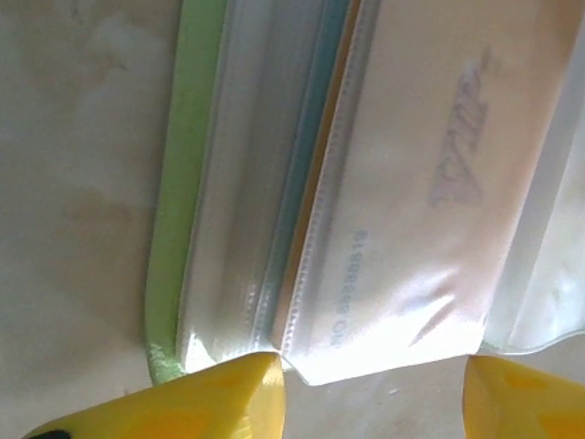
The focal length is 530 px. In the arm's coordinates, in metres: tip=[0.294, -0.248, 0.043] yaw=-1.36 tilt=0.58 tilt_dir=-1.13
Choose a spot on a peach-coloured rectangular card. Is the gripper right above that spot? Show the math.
Peach-coloured rectangular card: at (466, 118)
Going straight down, the gripper lands at: (334, 339)
Error right in the image ≈ 0.031 m
Error up in the image ≈ 0.041 m
Image right, in the arm's axes = (cos(yaw), sin(yaw)) = (cos(-1.36), sin(-1.36)) = (0.209, -0.978)
Image up, in the arm's axes = (-sin(yaw), cos(yaw)) = (0.978, 0.209)
Move = error right · image right + error up · image up = 0.031 · (0.209, -0.978) + 0.041 · (0.978, 0.209) = (0.047, -0.022) m
Target = tip + move = (0.294, -0.248) + (0.047, -0.022) = (0.341, -0.270) m
Distance to move = √(0.047² + (-0.022)²) = 0.052 m
Lined up (within 0.02 m)? 0.052 ≥ 0.02, so no
